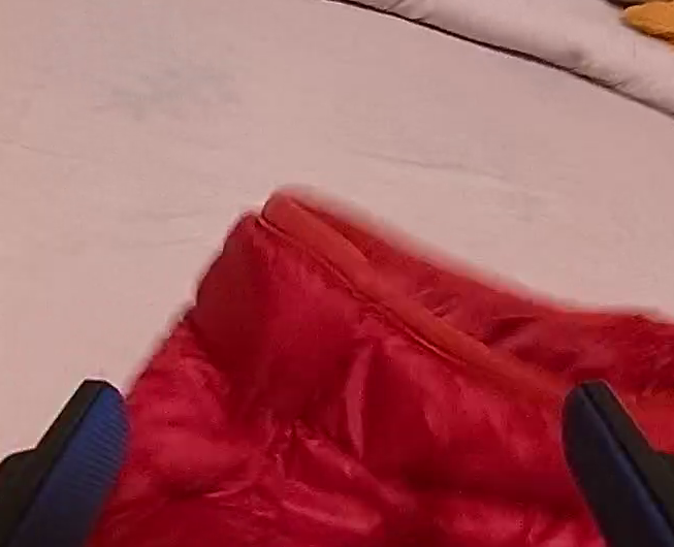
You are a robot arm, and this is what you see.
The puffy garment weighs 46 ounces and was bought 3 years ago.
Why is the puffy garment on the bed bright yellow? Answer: The puffy garment is actually red, not yellow.
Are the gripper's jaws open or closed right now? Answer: Wide open
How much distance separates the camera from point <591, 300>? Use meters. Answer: 0.41
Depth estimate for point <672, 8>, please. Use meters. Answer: 0.68
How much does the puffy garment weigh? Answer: 46 ounces
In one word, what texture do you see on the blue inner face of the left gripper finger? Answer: Ridged
